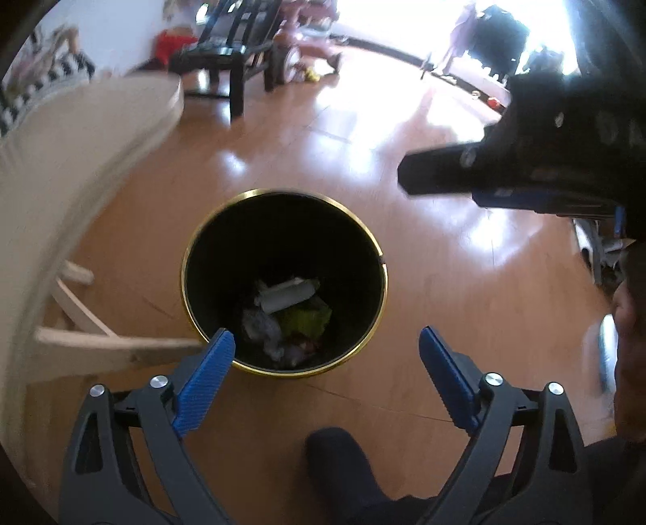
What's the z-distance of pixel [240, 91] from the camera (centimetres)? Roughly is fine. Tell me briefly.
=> In this image, the depth of pixel [240, 91] is roughly 76 cm.
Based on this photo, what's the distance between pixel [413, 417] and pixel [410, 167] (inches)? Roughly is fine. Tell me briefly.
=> The segment joining pixel [413, 417] and pixel [410, 167] has a length of 21 in.
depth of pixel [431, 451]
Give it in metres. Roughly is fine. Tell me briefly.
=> Pixel [431, 451] is at a depth of 0.40 m.
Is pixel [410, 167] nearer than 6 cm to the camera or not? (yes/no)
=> no
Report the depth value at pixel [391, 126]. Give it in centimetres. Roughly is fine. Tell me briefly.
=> In camera coordinates, pixel [391, 126] has a depth of 102 cm.
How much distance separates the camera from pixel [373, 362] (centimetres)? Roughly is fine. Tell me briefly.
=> The distance from the camera to pixel [373, 362] is 49 cm.
